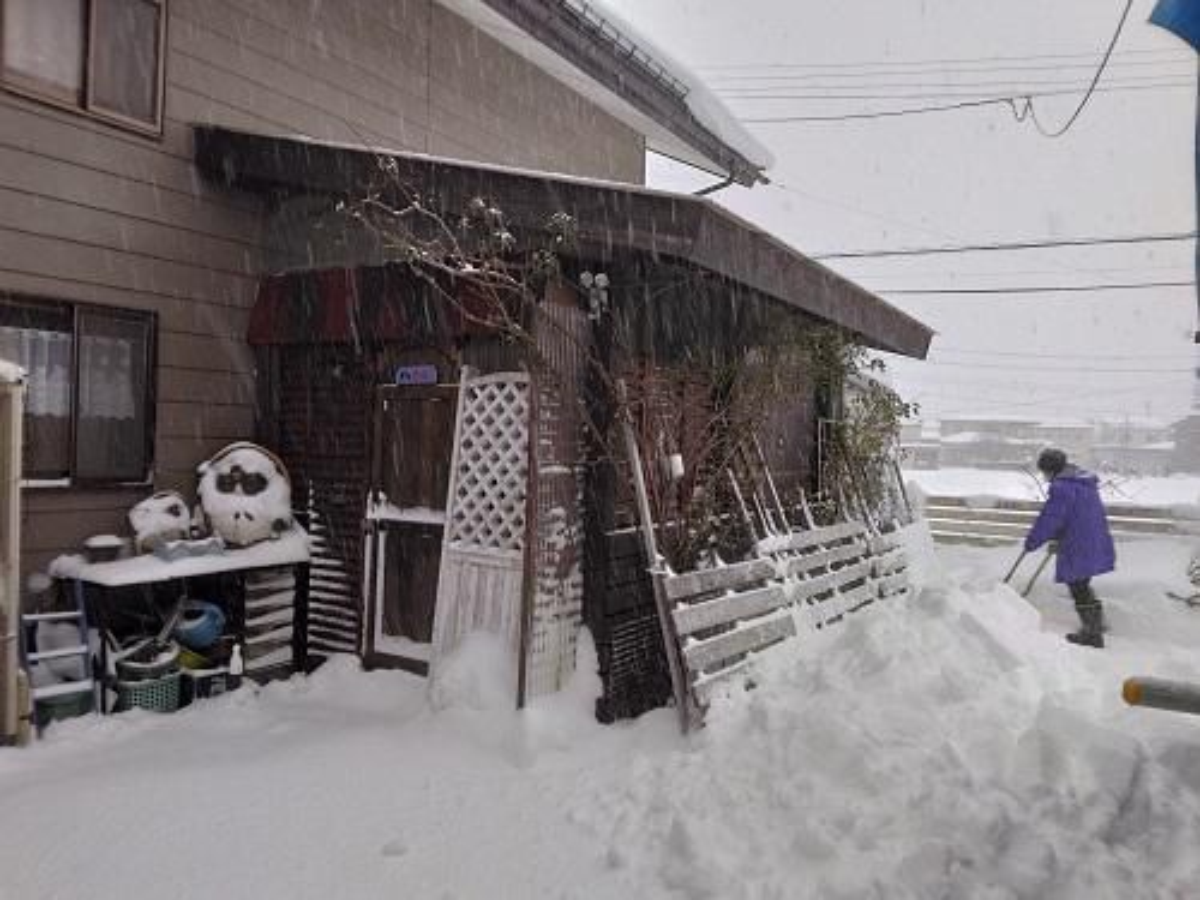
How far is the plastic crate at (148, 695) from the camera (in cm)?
496.5
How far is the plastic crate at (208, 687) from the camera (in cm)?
527.1
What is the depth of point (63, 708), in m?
4.67
